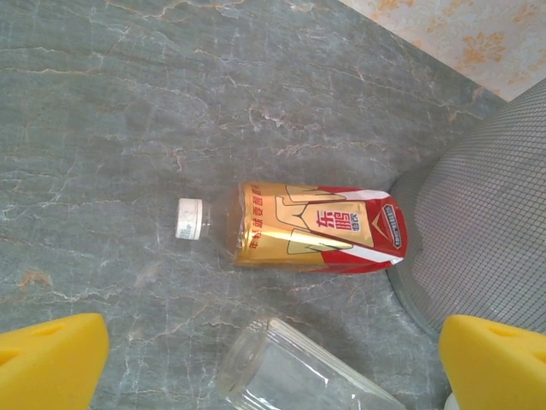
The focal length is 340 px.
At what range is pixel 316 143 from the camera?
35.1cm

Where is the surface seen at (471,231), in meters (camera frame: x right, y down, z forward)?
(0.150, 0.019, 0.246)

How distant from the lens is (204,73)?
33.2 cm

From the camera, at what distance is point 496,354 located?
2.85 inches

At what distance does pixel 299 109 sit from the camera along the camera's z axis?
0.357 m

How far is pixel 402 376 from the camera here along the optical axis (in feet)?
0.996

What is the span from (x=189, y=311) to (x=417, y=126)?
335mm

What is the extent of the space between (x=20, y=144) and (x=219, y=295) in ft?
0.639

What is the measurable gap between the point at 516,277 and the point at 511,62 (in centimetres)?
36.8

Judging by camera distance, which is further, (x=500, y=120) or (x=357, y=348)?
(x=357, y=348)

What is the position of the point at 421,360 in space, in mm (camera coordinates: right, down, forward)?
(145, 146, 315)

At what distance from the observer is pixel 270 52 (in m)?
0.367

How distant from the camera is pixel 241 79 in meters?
0.344

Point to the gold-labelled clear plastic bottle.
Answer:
(316, 229)

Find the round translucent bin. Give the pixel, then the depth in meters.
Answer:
(482,213), 0.241 meters

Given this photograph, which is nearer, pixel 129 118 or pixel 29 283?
pixel 29 283

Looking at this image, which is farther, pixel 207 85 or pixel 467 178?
pixel 207 85

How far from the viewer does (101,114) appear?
28.6 cm

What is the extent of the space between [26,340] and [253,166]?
0.842 ft
